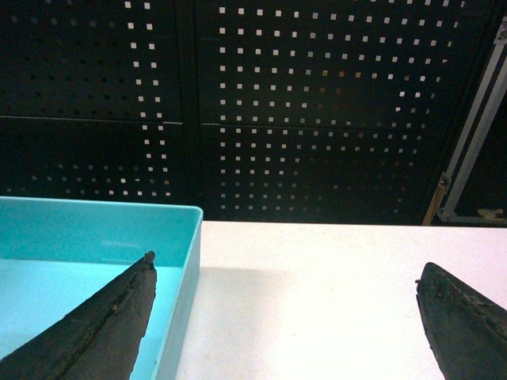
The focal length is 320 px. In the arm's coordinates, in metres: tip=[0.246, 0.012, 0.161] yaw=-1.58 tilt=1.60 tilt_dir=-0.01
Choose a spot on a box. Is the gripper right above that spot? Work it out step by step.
Box: at (57, 279)
Going straight down, the gripper lands: below the picture
Error right in the picture: about -0.271 m
Error up in the picture: about 0.229 m
Picture right, in the arm's axes = (cos(yaw), sin(yaw)) = (cos(-1.58), sin(-1.58)) = (-0.009, -1.000)
Picture up, in the arm's axes = (-sin(yaw), cos(yaw)) = (1.000, -0.009)
Move = error right * picture right + error up * picture up = -0.271 * (-0.009, -1.000) + 0.229 * (1.000, -0.009) = (0.231, 0.269) m
Target = tip + move = (0.246, 0.012) + (0.231, 0.269) = (0.477, 0.281) m
Distance to move = sqrt(0.231^2 + 0.269^2) = 0.355 m
Lined up (within 0.02 m)? 0.355 >= 0.02, so no
